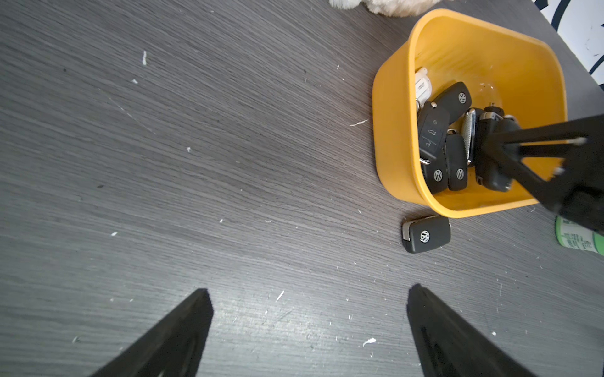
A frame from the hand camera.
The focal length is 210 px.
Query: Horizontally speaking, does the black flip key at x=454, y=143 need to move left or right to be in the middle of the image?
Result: Left
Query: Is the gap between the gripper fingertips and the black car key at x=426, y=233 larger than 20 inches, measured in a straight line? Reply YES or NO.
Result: NO
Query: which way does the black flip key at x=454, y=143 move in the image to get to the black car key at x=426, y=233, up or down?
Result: Down
